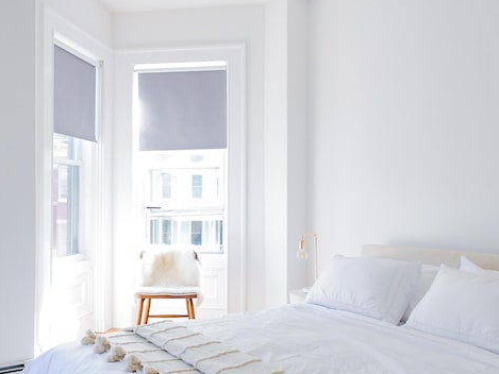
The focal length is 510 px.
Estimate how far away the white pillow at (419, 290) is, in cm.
270.1
